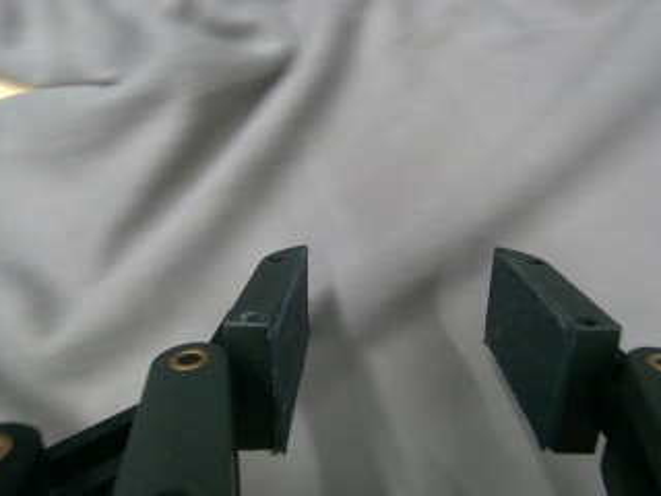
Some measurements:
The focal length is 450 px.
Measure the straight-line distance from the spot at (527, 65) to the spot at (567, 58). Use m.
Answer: The 3D distance between the spot at (527, 65) and the spot at (567, 58) comes to 0.014 m.
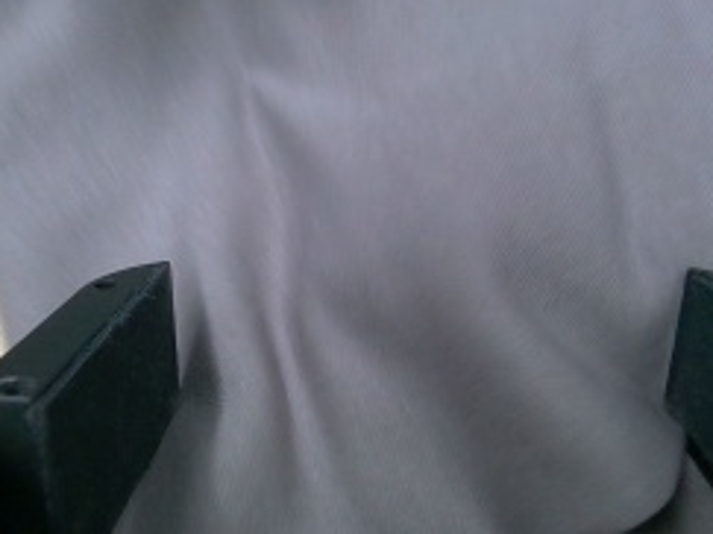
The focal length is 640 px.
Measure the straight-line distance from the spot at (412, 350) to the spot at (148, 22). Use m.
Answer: The 3D distance between the spot at (412, 350) and the spot at (148, 22) comes to 0.095 m.
